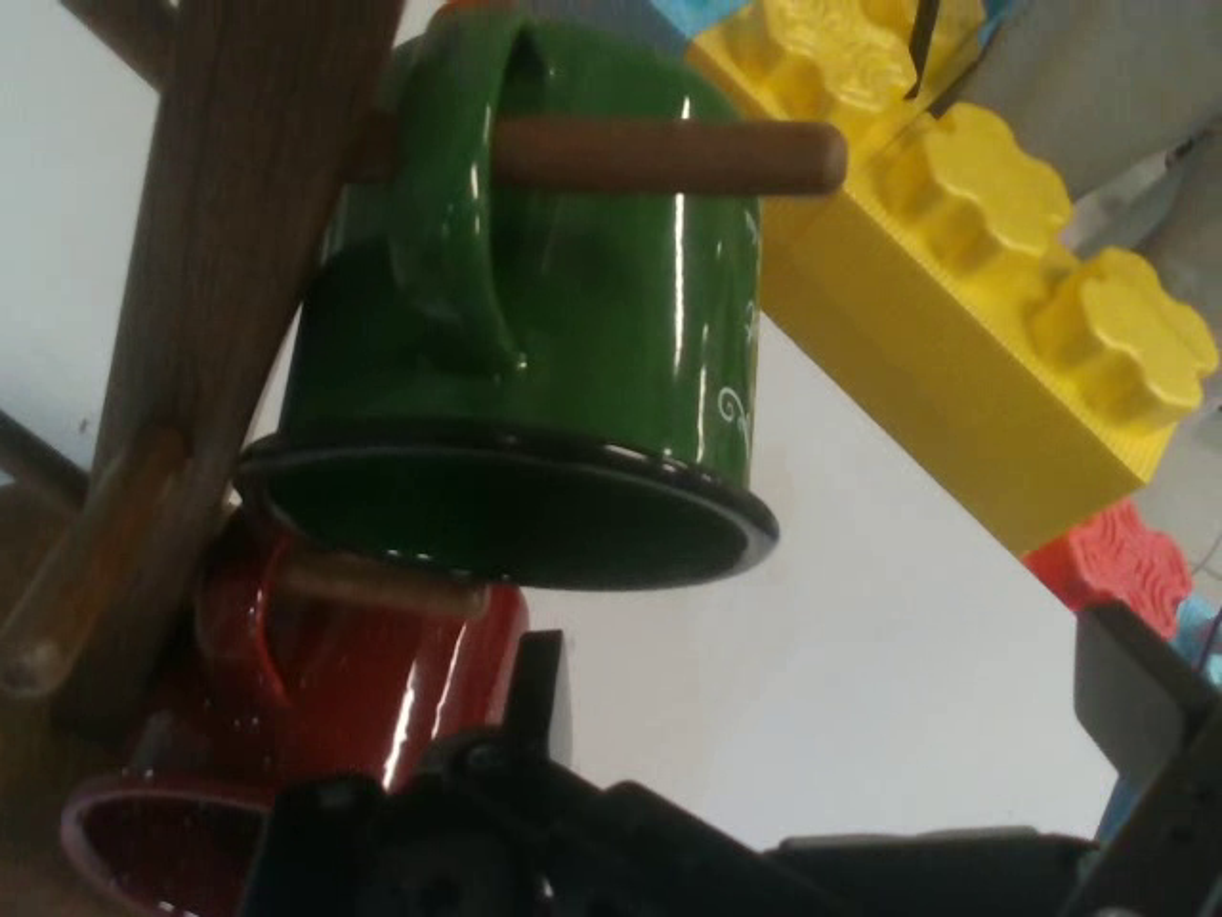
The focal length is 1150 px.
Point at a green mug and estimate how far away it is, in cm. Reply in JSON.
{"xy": [520, 396], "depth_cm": 15.5}
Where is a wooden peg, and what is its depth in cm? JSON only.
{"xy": [86, 574], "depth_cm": 15.4}
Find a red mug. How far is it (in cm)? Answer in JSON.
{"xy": [287, 692], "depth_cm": 25.6}
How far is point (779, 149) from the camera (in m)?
0.141
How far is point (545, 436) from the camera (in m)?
0.153
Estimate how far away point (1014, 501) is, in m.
0.902
